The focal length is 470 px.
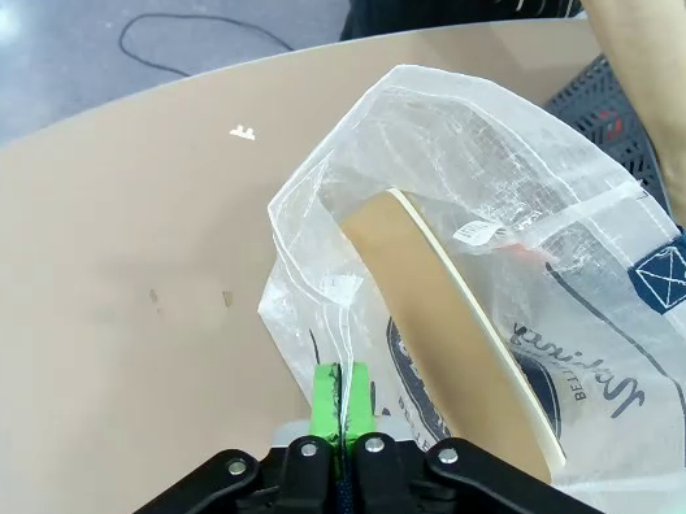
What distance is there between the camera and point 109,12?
1.236m

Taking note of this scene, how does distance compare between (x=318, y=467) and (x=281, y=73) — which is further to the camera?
(x=281, y=73)

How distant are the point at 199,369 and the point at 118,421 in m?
0.084

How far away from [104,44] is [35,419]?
1.288 meters

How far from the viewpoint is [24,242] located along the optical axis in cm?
33.9

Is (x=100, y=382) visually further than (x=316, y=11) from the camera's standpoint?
No

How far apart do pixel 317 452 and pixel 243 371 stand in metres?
0.271

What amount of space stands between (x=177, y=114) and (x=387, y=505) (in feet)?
1.203

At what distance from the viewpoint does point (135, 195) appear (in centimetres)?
35.9

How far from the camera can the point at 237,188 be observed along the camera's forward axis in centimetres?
37.4

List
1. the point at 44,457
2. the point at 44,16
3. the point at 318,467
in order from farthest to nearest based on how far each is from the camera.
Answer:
the point at 44,16 > the point at 44,457 > the point at 318,467

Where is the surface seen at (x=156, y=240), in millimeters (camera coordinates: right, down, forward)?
(-150, -14, 359)

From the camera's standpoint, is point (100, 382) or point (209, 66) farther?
point (209, 66)

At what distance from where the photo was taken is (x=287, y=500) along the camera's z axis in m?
0.084

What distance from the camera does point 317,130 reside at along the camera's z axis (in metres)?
0.390

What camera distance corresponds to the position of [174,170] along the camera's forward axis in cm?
36.7

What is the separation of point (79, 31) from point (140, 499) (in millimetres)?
1438

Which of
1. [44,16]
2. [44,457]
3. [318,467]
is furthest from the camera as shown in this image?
[44,16]

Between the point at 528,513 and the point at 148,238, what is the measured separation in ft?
1.135

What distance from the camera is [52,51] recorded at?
119.7 centimetres

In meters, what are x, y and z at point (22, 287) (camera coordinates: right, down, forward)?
(-0.272, 0.024, 0.335)

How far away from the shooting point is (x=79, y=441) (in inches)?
13.02

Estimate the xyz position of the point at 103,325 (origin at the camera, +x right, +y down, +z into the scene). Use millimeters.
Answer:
(-194, 54, 345)
